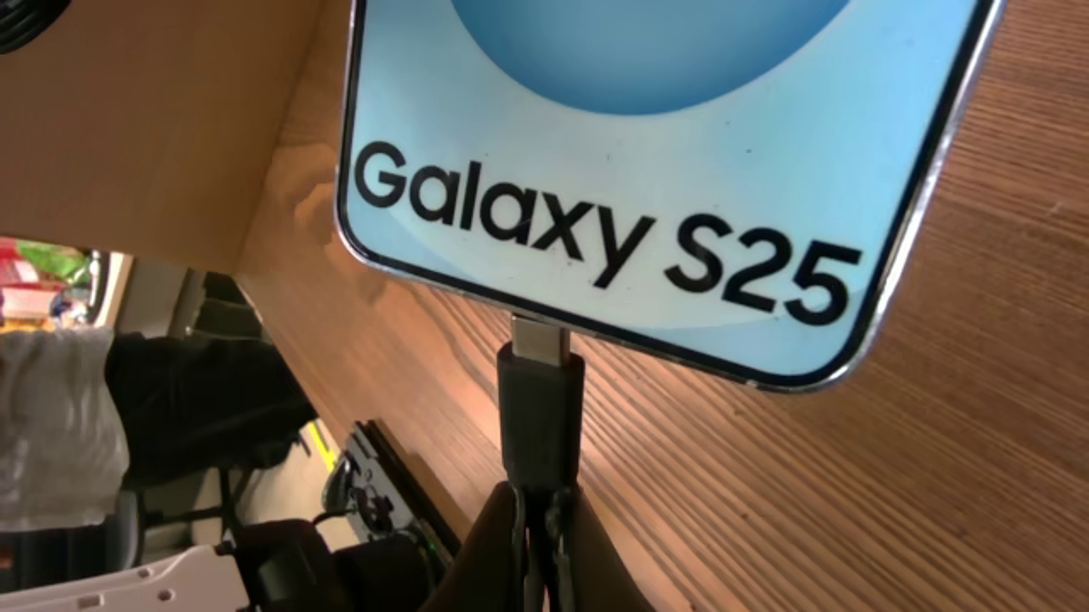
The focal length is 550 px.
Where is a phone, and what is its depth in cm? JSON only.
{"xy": [640, 167], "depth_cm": 6.1}
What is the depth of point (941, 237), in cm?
24.4
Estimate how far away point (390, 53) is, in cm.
6.9
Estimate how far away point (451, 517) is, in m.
0.428
